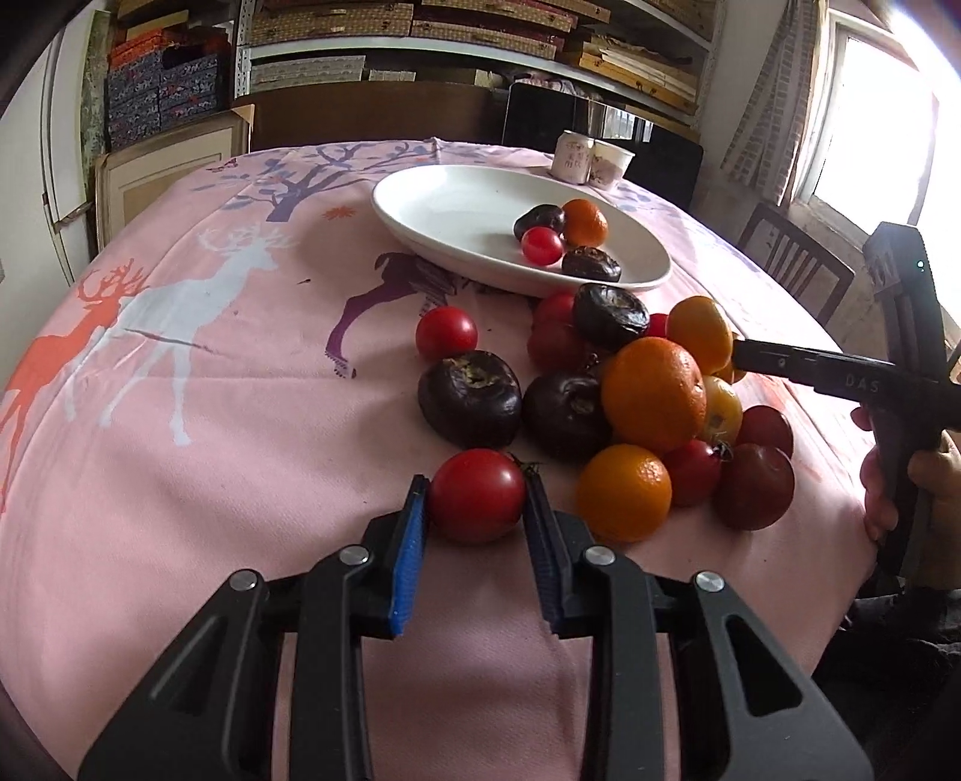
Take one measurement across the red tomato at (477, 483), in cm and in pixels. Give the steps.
Real span ≈ 3.1 cm
Endpoints: (477, 449), (477, 544)
Span in pixels = 544 - 449 = 95 px
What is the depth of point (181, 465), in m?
0.113
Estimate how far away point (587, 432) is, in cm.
14.3
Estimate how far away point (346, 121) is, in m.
0.921
